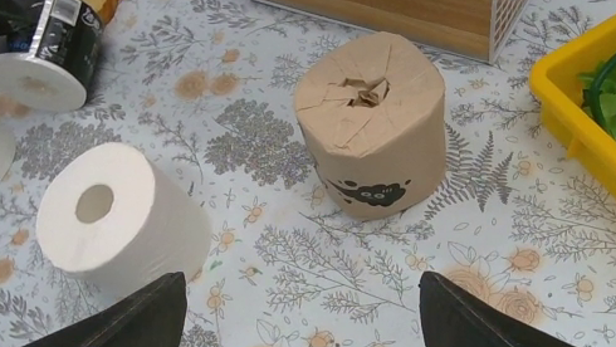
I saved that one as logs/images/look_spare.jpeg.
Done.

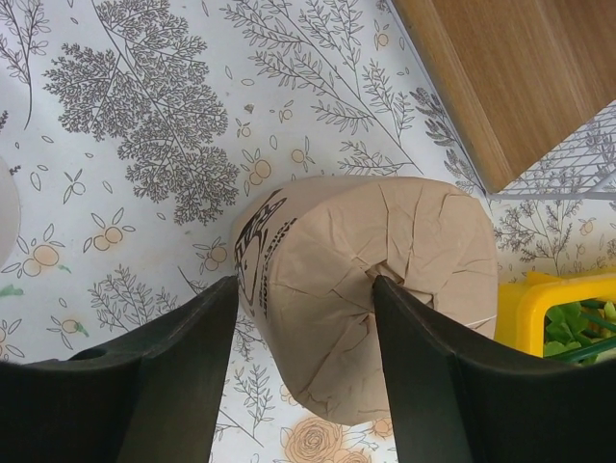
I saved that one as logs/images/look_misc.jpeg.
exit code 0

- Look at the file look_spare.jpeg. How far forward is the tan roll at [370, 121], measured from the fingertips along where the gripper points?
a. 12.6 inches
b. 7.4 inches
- b
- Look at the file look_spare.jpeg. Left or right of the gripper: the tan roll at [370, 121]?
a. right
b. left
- a
